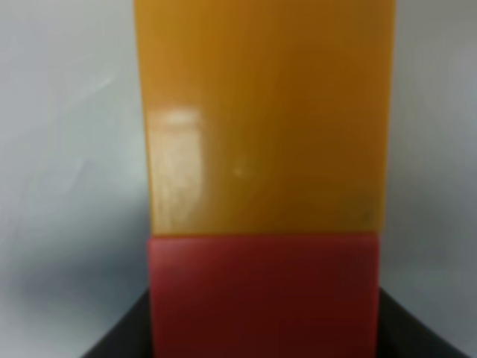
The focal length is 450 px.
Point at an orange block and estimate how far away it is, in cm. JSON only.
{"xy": [264, 119], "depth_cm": 7.7}
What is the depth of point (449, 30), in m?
0.101
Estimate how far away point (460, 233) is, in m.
0.110
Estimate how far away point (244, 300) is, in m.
0.084
